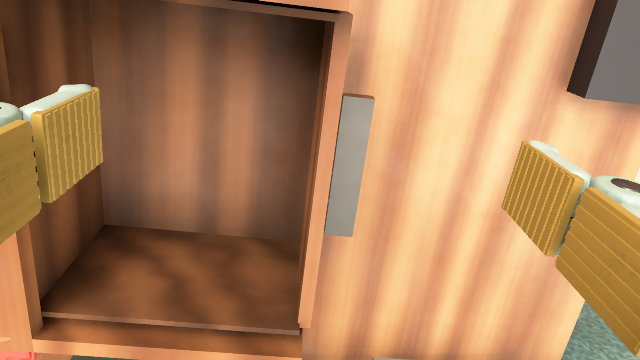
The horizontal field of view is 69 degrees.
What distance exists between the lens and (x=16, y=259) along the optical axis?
205mm

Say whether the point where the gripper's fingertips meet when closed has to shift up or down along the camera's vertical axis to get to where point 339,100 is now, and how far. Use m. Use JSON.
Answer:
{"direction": "up", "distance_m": 0.022}

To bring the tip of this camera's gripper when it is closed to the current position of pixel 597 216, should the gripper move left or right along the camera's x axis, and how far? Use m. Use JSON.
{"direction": "right", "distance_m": 0.092}

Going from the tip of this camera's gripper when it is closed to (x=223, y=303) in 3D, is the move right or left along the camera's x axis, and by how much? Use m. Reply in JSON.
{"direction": "left", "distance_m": 0.050}

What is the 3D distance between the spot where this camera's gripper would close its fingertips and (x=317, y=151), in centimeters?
2.2

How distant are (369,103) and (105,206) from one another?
19.4 cm

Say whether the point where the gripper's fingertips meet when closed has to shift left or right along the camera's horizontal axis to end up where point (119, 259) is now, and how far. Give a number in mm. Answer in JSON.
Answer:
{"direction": "left", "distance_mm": 118}

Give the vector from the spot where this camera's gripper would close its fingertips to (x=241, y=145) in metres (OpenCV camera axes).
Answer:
(-0.047, -0.009, 0.098)

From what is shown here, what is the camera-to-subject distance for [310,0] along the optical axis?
0.17 meters

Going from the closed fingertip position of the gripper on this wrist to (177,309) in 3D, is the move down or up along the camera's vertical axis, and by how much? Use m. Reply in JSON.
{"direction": "down", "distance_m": 0.082}

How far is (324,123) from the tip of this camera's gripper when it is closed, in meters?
0.01

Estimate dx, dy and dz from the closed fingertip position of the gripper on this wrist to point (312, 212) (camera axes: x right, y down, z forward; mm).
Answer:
(0, 28, 23)

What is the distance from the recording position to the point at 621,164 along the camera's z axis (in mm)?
326

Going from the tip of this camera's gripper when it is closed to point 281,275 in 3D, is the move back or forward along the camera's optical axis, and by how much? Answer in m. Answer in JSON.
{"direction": "forward", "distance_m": 0.086}

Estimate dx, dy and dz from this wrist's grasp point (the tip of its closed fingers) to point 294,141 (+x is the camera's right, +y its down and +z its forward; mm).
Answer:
(-13, -12, 98)

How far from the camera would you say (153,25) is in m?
0.27

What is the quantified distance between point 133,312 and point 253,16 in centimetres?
17.5

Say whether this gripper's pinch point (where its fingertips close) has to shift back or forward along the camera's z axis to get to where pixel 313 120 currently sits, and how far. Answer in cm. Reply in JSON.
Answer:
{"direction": "forward", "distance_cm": 9.3}

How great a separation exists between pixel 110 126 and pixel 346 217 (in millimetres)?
159

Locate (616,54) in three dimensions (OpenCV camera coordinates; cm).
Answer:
(17.5, -7.4, 27.5)
